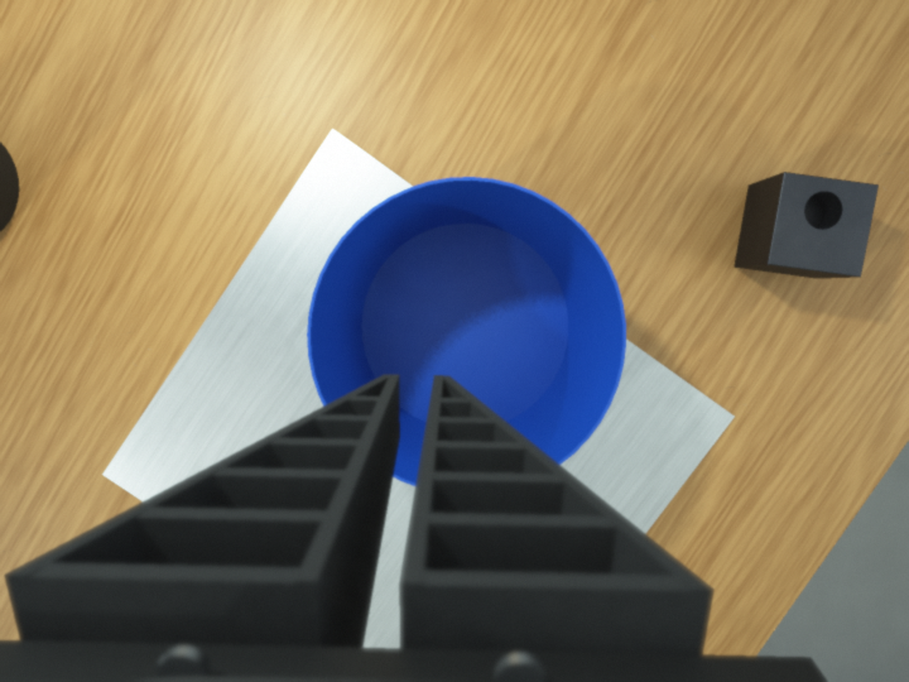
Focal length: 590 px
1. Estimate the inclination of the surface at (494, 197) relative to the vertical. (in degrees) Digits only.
6
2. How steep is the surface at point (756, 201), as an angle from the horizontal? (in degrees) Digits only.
90
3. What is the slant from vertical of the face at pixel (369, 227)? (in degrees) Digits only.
5
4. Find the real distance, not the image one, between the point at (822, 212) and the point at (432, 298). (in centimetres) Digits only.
27.2
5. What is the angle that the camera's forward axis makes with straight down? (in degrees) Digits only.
5
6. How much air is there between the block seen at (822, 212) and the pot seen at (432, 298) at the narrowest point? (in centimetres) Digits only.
11.7
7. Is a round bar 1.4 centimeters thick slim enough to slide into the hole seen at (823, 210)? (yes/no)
Yes.
